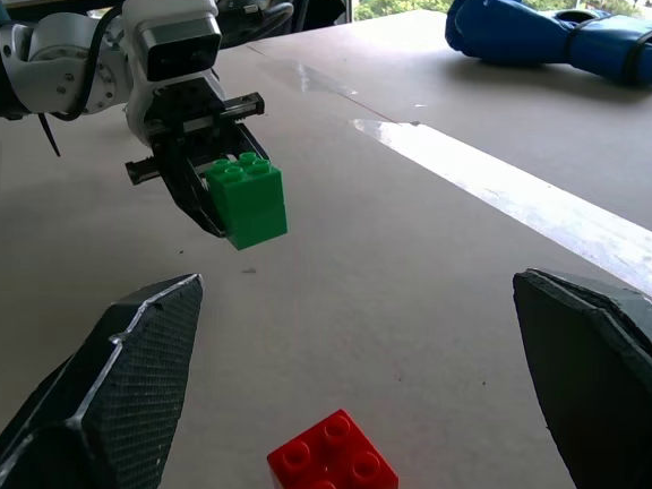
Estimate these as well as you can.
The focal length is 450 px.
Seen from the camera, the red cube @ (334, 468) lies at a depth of 14.3 centimeters.
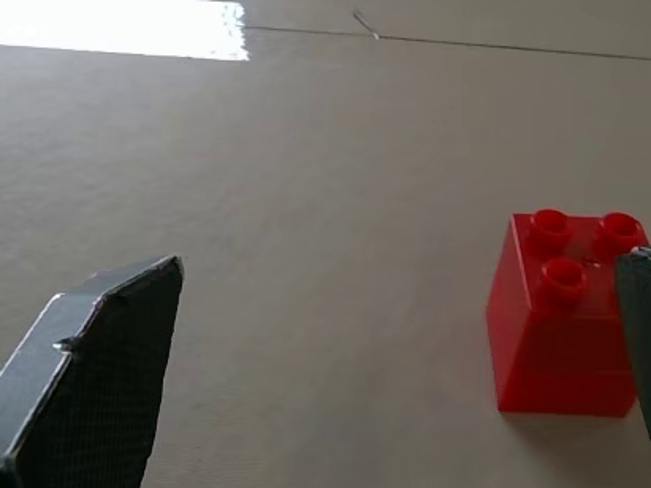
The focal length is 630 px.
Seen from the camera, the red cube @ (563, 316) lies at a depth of 12.4 centimeters.
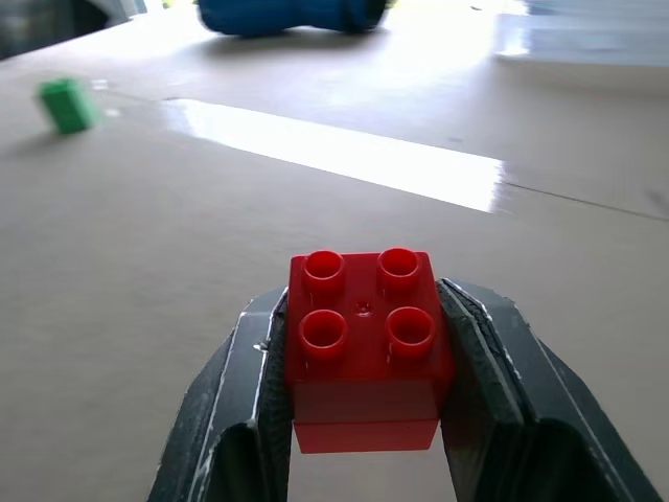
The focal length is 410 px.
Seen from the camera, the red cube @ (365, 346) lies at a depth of 7.5 centimeters.
